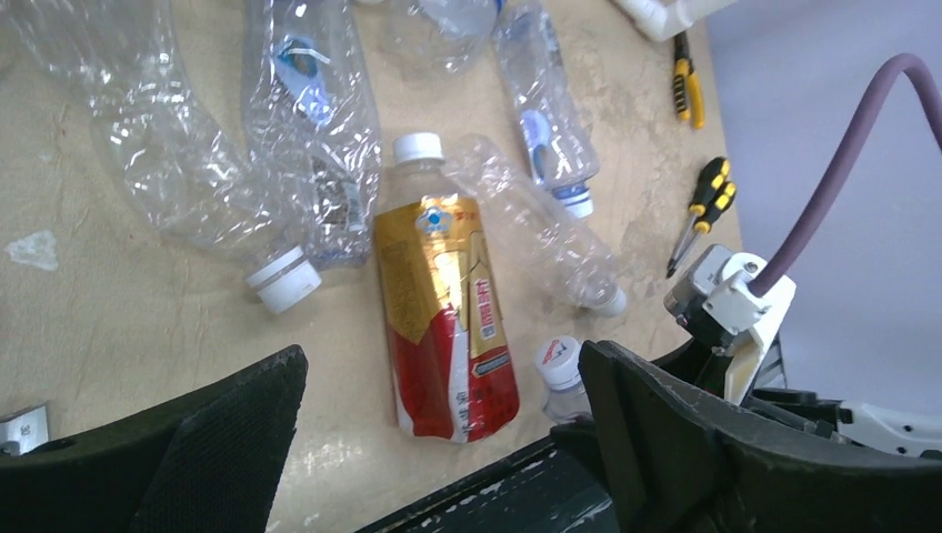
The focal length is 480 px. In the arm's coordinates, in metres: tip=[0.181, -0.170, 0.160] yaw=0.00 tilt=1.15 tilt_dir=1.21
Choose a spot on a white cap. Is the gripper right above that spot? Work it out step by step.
White cap: at (558, 354)
Spot straight below the gripper: (287, 352)
Error right in the image: about 0.142 m
Error up in the image: about 0.000 m
Image right, in the arm's axes = (cos(yaw), sin(yaw)) = (cos(0.00), sin(0.00)) = (1.000, 0.000)
Image up, in the arm's axes = (-sin(yaw), cos(yaw)) = (0.000, 1.000)
Move = error right * image right + error up * image up = 0.142 * (1.000, 0.000) + 0.000 * (0.000, 1.000) = (0.142, 0.000) m
Goal = tip + move = (0.181, -0.170) + (0.142, 0.000) = (0.323, -0.170) m
Length of the move = sqrt(0.142^2 + 0.000^2) = 0.142 m
Lined up (within 0.02 m)? 0.142 >= 0.02, so no
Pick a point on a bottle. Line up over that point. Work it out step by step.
Bottle: at (452, 369)
Spot straight below the gripper: (287, 352)
Error right in the image: about 0.071 m
Error up in the image: about -0.009 m
Image right, in the arm's axes = (cos(yaw), sin(yaw)) = (cos(0.00), sin(0.00)) = (1.000, 0.000)
Image up, in the arm's axes = (-sin(yaw), cos(yaw)) = (0.000, 1.000)
Move = error right * image right + error up * image up = 0.071 * (1.000, 0.000) + (-0.009) * (0.000, 1.000) = (0.071, -0.009) m
Goal = tip + move = (0.181, -0.170) + (0.071, -0.009) = (0.252, -0.179) m
Length of the move = sqrt(0.071^2 + (-0.009)^2) = 0.072 m
Already lined up (within 0.02 m)? 0.072 >= 0.02, so no
